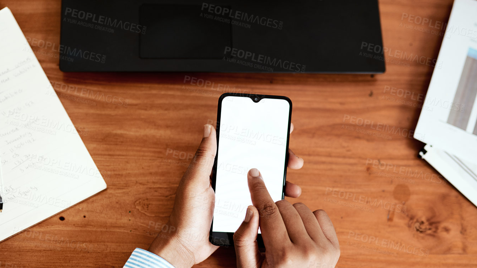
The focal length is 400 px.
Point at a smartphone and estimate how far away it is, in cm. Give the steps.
Pixel: (244, 152)
Endpoints: (223, 245), (264, 94)
Apparent span = √((264 - 223)² + (245 - 94)²) = 156 px
Actual span ≈ 15.8 cm
Distance = focal length × actual span / apparent span = 400 × 15.8 / 156 = 40.5 cm
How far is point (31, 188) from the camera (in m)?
0.395
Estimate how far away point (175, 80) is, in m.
0.443
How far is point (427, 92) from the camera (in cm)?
44.4
